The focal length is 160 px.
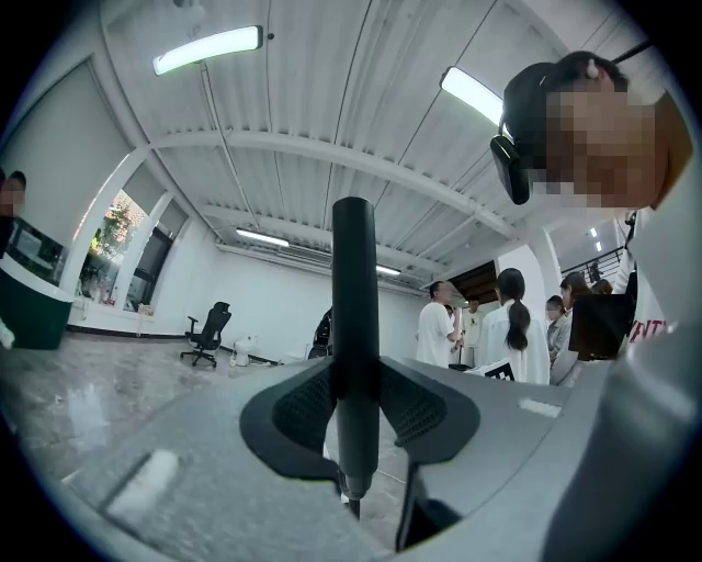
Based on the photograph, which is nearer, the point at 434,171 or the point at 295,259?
the point at 434,171

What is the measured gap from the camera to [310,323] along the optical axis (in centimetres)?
395.9

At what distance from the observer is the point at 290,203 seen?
254.1cm

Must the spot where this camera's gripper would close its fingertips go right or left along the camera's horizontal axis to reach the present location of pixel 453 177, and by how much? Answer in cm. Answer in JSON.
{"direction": "right", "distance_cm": 116.2}

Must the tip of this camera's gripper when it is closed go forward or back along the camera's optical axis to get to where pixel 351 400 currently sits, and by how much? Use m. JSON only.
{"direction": "back", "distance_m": 0.023}

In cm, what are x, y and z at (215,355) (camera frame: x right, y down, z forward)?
(-291.4, 164.3, 272.8)

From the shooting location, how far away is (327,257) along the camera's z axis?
383.2cm

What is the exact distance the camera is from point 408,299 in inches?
188.09

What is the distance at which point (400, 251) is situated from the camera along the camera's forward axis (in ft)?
10.99

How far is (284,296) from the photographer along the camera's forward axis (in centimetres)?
397.9

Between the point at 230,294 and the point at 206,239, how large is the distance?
4.968 ft

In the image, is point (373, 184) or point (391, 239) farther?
point (391, 239)

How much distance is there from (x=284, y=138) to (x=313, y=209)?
1.29 meters

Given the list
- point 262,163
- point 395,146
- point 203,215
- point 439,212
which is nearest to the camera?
point 395,146

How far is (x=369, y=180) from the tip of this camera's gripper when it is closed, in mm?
2220

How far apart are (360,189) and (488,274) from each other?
3.14 meters

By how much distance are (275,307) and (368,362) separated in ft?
14.02

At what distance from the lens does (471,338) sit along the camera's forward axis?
2552mm

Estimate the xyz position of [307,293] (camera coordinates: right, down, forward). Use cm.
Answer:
(-115.5, 40.2, 415.0)

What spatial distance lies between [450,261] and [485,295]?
115.8 centimetres

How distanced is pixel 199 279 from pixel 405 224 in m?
4.74

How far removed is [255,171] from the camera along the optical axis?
6.297 feet

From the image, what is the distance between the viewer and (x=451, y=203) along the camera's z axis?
67.01 inches

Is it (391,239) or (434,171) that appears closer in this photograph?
(434,171)

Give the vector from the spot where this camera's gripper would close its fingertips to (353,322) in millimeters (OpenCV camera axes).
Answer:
(-7, -28, -18)

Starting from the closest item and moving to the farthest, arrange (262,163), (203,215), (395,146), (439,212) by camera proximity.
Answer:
(395,146), (262,163), (439,212), (203,215)

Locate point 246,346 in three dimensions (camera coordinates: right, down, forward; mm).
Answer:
(-2226, 1433, 2968)
